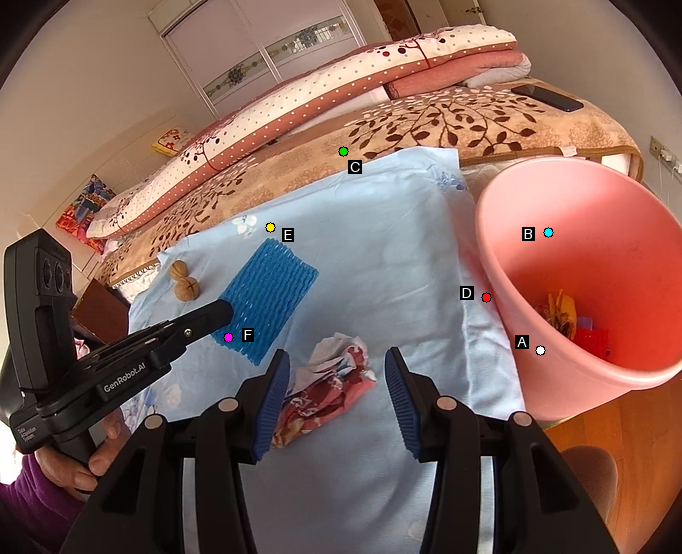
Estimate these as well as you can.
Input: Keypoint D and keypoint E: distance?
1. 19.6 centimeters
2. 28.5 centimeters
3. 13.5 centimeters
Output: 2
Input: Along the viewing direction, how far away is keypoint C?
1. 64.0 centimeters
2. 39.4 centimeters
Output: 2
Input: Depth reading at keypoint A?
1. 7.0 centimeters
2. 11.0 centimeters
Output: 2
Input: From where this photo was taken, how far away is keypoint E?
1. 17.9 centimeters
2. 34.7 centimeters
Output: 2
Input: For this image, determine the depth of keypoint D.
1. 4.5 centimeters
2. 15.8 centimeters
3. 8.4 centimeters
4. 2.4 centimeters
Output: 2
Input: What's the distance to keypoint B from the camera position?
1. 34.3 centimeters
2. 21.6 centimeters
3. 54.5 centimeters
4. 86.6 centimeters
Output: 2
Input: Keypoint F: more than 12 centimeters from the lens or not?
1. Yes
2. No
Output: 1
